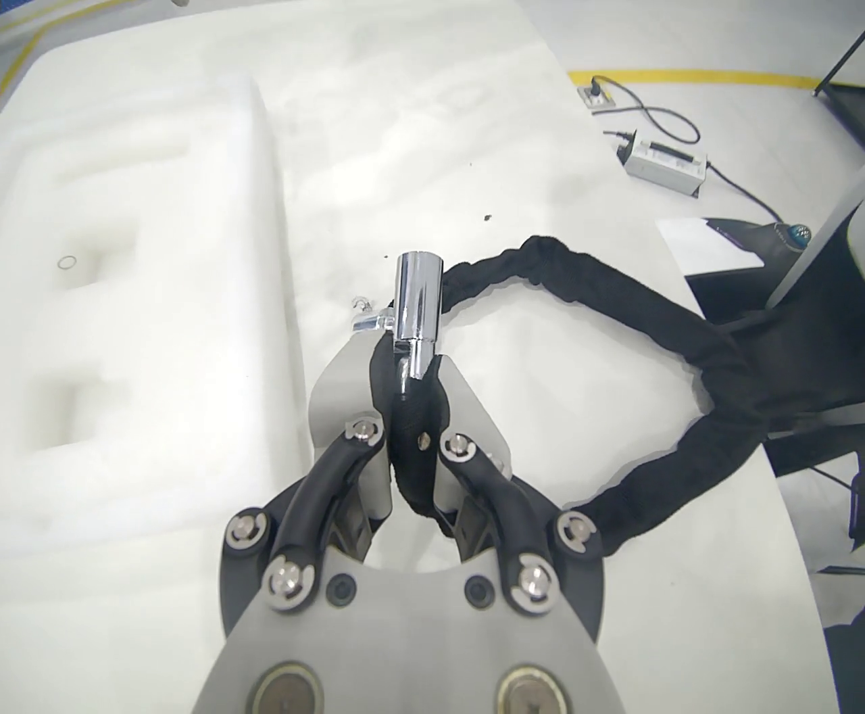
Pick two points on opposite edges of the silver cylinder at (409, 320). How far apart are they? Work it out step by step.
Real span ≈ 1.7 cm
Edges: (394, 320), (438, 322)
Span in the image = √((438 − 394)² + (322 − 320)²) = 44 px
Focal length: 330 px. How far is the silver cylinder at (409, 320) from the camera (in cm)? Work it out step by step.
Distance = focal length × real span / span in the image = 330 × 1.7 / 44 = 12.8 cm
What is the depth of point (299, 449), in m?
0.167
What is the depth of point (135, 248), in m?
0.180
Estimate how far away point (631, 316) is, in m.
0.190
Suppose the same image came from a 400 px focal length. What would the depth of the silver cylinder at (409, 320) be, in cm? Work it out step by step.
Distance = focal length × real span / span in the image = 400 × 1.7 / 44 = 15.5 cm
